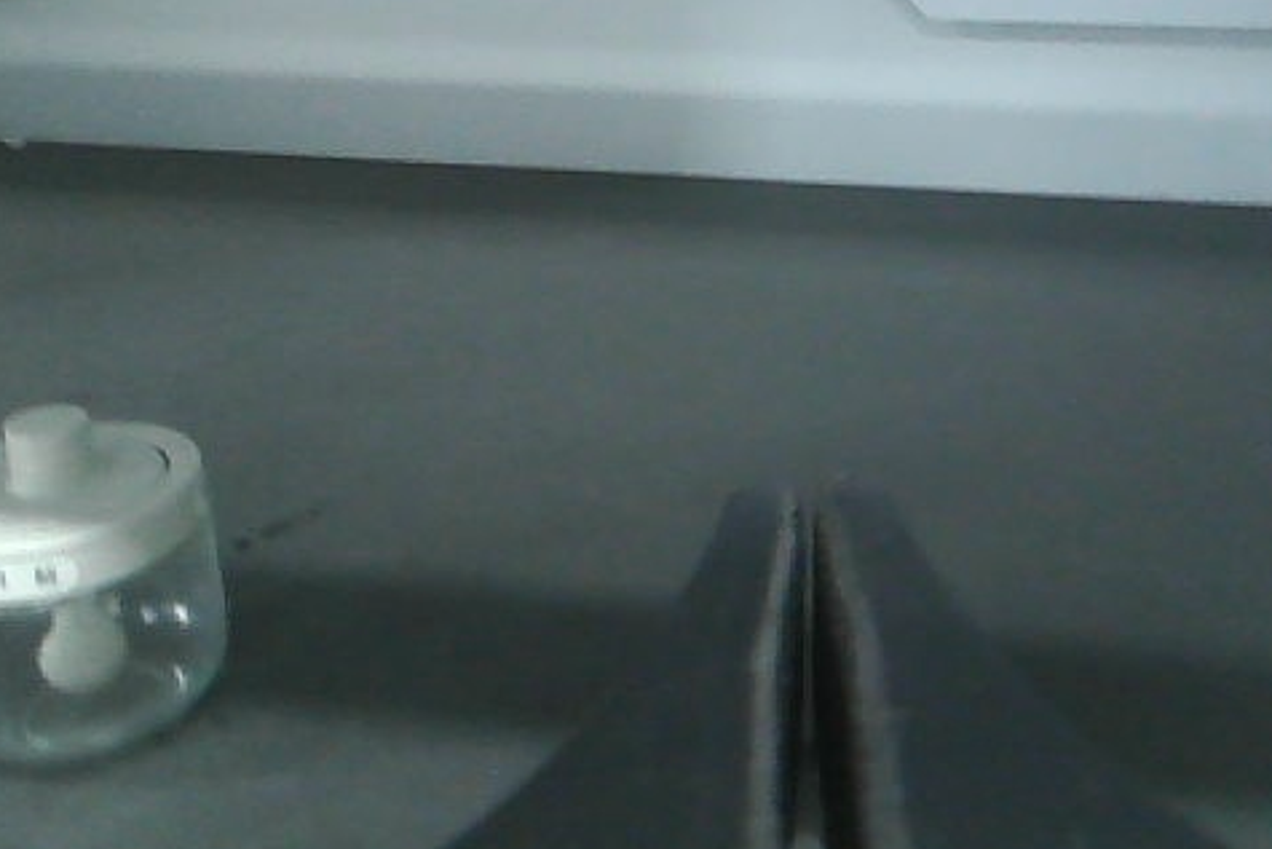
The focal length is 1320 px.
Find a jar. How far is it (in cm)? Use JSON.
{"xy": [81, 571], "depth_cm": 37.4}
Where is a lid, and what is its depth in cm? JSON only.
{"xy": [76, 504], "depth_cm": 38.6}
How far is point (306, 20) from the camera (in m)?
1.011
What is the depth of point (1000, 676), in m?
0.084
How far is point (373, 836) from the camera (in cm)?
37.9
